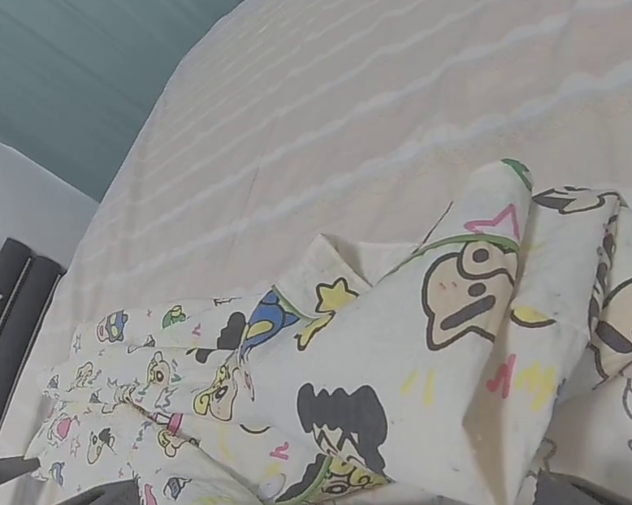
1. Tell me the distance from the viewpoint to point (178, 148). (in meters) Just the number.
0.688
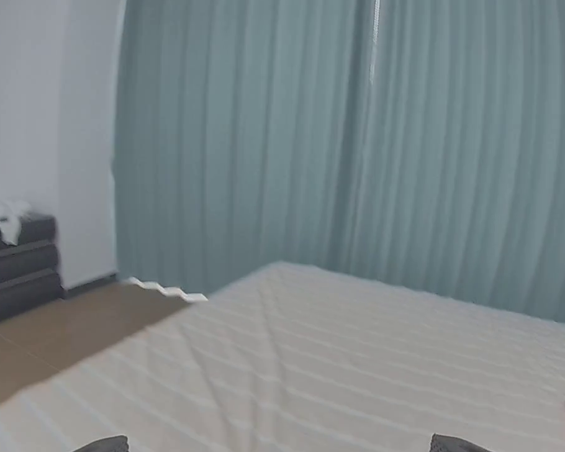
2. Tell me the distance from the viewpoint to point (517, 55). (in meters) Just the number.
1.303
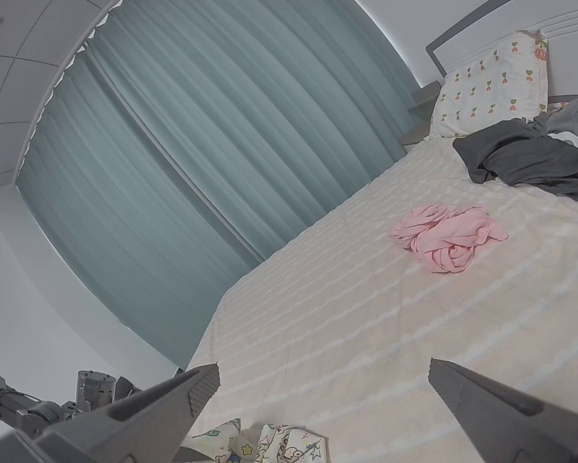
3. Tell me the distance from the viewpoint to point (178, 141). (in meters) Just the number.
1.447
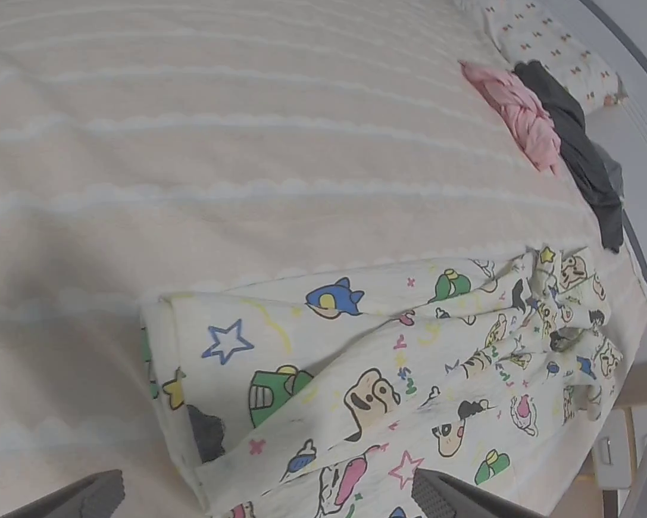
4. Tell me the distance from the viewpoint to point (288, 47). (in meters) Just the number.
0.358
